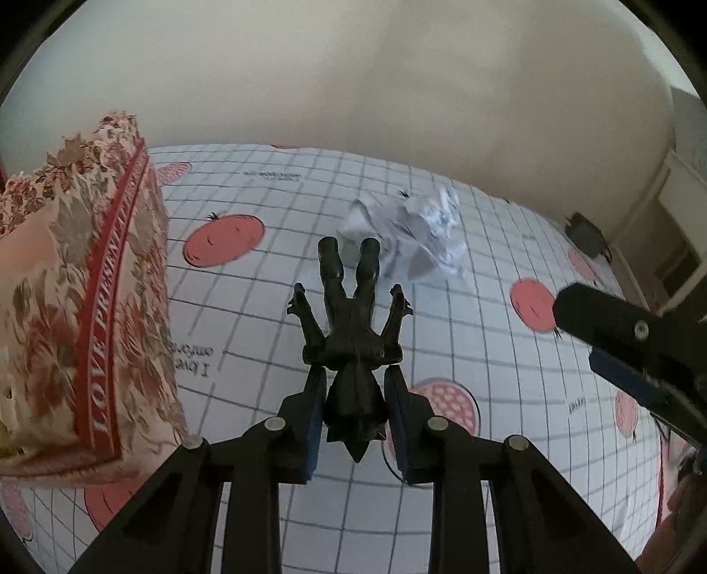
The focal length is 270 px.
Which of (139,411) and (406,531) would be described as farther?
(406,531)

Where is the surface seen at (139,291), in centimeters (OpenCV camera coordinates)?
(-11.2, -0.7, 11.1)

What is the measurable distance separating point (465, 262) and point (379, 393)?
17.7 centimetres

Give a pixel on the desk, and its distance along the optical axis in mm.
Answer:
(274, 309), 178 mm

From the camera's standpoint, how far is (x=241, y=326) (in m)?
0.167

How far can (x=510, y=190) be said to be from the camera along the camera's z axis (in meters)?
0.373

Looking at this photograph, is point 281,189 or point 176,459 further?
point 281,189

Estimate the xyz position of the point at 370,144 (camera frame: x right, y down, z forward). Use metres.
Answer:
(0.029, -0.240, 0.354)

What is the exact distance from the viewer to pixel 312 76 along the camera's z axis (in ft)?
0.890

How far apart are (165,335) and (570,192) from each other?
23.18 inches

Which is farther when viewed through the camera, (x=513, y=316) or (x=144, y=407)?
(x=513, y=316)

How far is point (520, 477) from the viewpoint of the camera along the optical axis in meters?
0.050

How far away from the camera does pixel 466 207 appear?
29.0cm

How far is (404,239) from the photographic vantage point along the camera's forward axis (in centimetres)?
16.0

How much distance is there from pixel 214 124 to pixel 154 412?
1.425 ft

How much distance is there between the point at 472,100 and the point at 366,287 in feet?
1.140

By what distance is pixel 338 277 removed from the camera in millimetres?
138

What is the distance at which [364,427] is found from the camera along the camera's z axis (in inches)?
3.69
